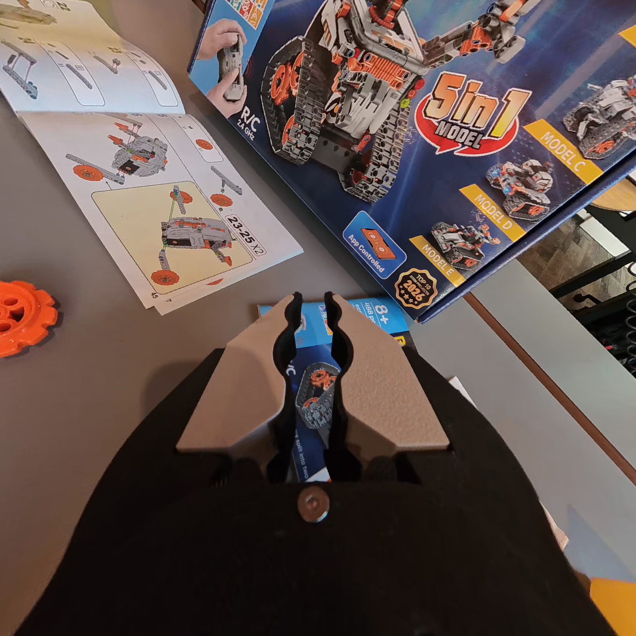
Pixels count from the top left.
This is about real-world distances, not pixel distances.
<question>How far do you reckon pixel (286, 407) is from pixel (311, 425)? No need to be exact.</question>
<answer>About 10 centimeters.</answer>
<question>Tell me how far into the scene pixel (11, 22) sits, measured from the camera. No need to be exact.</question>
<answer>The camera is 22 centimeters from pixel (11, 22).</answer>
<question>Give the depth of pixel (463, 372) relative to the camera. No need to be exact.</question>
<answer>Approximately 24 centimeters.</answer>
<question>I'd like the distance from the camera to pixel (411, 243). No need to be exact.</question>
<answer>Roughly 20 centimeters from the viewpoint.</answer>
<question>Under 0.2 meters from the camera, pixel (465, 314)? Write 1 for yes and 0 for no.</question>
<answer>0</answer>
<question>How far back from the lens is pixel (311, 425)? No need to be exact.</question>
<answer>Close to 16 centimeters.</answer>
